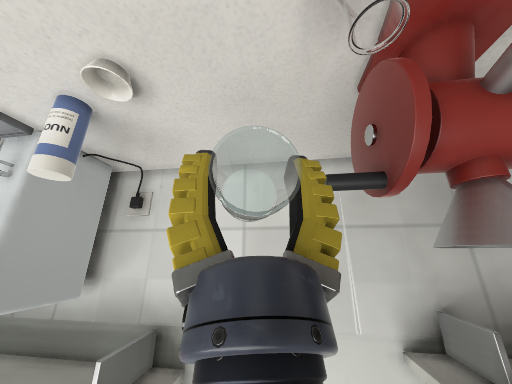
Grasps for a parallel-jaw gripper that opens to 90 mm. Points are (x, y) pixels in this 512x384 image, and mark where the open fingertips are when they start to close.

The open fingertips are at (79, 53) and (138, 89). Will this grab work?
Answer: Yes

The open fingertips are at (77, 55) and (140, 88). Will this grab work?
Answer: Yes

